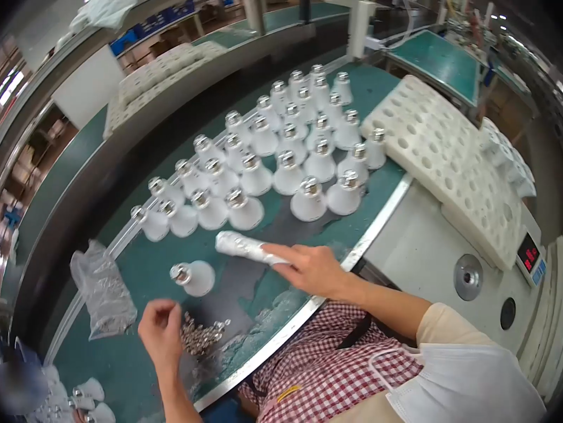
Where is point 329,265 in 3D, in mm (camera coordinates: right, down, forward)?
(70, 79, 305)

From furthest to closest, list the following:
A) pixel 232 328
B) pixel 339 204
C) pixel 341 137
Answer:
pixel 341 137 > pixel 339 204 > pixel 232 328

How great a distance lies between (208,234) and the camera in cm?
39.4

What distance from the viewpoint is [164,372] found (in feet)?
0.66

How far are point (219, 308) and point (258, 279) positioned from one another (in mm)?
88

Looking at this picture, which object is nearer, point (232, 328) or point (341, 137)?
point (232, 328)

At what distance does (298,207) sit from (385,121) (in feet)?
0.93

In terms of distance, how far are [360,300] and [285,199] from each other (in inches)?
8.93

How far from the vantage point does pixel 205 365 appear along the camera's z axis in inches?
11.63

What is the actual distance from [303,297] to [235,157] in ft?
0.93

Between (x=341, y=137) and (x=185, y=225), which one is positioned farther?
(x=341, y=137)

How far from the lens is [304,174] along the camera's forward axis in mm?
419

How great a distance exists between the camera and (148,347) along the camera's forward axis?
21.2cm

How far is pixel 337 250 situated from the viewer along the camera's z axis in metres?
0.36

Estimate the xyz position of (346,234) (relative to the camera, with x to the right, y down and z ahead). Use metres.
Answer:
(0.118, 0.041, 0.379)

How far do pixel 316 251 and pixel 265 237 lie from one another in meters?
0.11

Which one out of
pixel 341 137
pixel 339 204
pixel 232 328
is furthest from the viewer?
pixel 341 137

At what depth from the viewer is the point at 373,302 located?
10.89 inches

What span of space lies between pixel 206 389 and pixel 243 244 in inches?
11.26

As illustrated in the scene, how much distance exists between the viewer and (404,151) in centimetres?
39.5

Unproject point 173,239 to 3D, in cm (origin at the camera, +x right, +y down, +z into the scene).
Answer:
(-21.9, 5.5, 39.6)

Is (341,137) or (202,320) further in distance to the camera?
(341,137)

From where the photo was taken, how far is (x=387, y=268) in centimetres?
40.1
